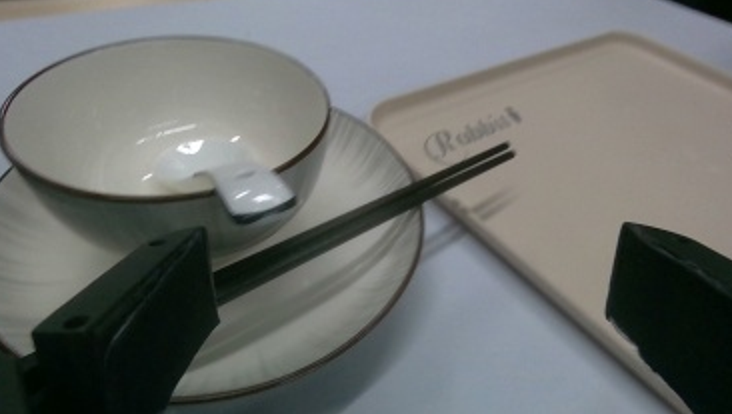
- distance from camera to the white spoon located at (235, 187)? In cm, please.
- 11.9 cm
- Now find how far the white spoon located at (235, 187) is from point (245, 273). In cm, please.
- 4.9 cm
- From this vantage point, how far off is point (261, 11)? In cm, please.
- 40.6 cm
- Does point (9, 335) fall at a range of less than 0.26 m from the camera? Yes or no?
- yes
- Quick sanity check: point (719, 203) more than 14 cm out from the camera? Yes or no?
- yes
